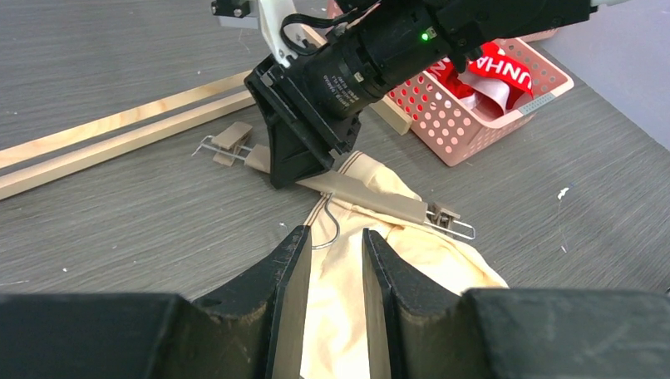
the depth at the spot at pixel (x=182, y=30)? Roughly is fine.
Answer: The depth is 49 cm.
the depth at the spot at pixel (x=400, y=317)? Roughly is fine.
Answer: The depth is 6 cm.
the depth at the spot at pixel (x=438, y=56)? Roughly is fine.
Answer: The depth is 24 cm.
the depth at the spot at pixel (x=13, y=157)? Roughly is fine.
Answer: The depth is 28 cm.
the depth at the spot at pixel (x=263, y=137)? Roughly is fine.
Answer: The depth is 41 cm.
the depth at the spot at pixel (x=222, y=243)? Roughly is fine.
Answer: The depth is 33 cm.
